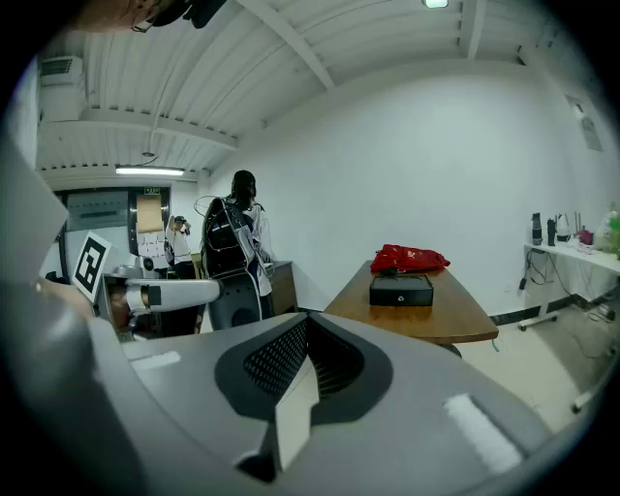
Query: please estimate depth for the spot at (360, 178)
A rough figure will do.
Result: About 4 ft.
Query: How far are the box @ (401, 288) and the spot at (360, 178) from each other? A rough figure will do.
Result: 4 ft
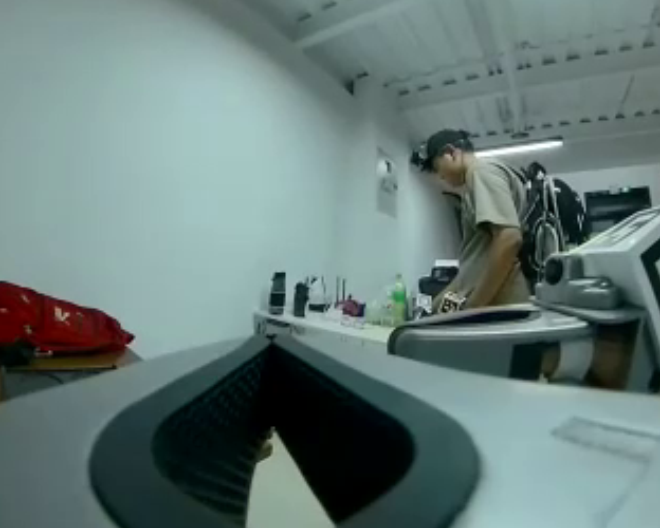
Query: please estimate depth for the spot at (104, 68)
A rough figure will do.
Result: About 3 ft.
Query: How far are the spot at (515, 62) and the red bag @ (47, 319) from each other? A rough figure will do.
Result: 11 ft
